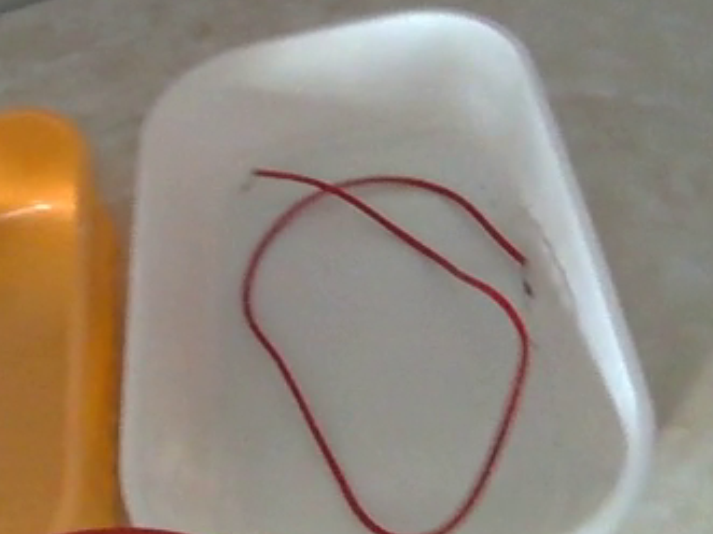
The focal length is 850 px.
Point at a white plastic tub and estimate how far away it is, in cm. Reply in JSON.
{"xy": [401, 354], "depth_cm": 34.4}
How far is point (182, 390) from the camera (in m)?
0.329
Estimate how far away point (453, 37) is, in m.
0.365
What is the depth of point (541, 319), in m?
0.336
